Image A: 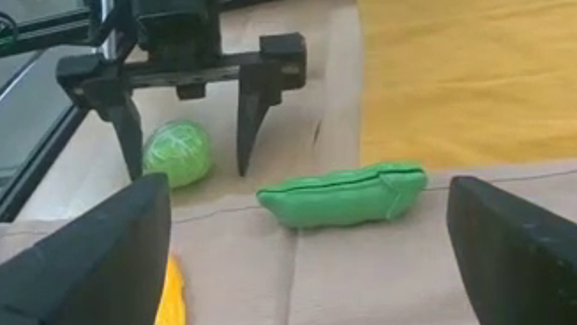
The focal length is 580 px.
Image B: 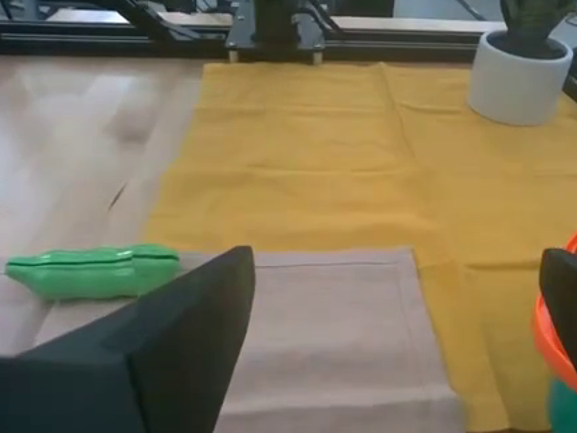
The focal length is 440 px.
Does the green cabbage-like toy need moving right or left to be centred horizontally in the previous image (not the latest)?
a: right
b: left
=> a
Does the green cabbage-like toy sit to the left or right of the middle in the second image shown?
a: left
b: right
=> a
